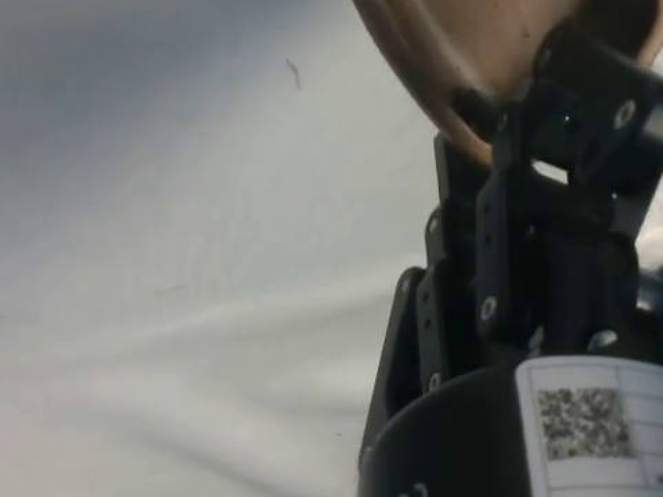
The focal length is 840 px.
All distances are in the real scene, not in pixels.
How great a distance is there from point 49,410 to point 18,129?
199mm

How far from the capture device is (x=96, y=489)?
1.802ft

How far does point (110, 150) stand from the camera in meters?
0.330

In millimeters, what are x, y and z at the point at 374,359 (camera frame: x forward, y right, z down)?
(560, 29, 74)

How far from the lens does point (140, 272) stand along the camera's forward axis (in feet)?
1.295

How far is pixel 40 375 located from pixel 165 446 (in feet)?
0.438

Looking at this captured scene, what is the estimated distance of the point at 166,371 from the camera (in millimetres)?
471

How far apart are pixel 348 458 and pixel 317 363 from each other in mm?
178

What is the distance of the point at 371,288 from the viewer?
0.488 metres

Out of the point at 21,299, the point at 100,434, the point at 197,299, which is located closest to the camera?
the point at 21,299

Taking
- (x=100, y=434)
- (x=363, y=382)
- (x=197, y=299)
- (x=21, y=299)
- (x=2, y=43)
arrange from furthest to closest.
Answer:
1. (x=363, y=382)
2. (x=100, y=434)
3. (x=197, y=299)
4. (x=21, y=299)
5. (x=2, y=43)

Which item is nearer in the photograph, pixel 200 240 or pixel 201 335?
pixel 200 240

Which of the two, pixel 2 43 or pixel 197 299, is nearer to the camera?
pixel 2 43

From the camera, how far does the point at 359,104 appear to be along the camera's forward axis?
363 millimetres

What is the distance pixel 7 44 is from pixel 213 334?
21.6cm

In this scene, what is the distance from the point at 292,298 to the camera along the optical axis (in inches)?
18.23

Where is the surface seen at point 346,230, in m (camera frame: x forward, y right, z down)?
(0.432, 0.008, -0.009)

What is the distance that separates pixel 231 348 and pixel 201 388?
0.039 metres

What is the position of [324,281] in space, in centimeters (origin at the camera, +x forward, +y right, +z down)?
(46.3, -0.4, 1.8)

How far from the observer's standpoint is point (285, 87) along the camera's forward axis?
0.339m

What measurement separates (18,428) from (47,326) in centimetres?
8.9

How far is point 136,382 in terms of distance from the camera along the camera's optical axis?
18.43 inches

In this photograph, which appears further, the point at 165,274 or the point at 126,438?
the point at 126,438
